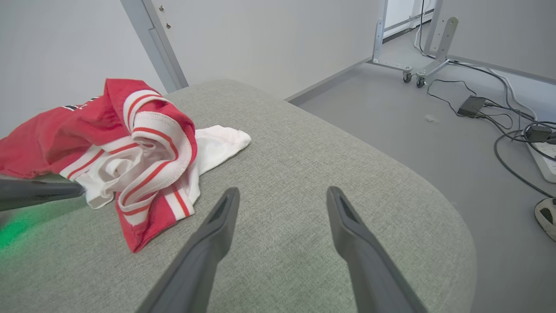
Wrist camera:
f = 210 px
1. Find the garment. Give the pixel, then the depth in mm.
143,143, 165 mm
2. What's the depth to the surface at 122,177, in mm?
163
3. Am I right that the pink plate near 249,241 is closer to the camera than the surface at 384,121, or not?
No pink plate in this image.
